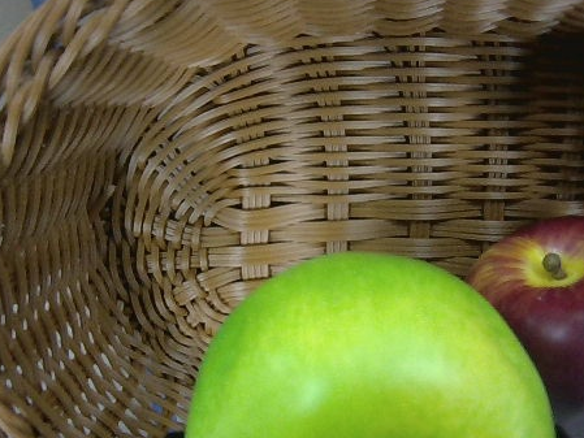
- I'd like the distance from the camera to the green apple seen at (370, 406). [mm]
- 127mm from the camera.
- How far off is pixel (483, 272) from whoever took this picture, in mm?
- It's roughly 209mm from the lens.
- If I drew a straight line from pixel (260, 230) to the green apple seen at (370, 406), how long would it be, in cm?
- roughly 12cm
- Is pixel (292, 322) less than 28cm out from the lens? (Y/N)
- Y
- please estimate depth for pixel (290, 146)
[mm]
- The camera is 235mm from pixel (290, 146).
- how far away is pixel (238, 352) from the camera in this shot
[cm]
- That's 14cm.
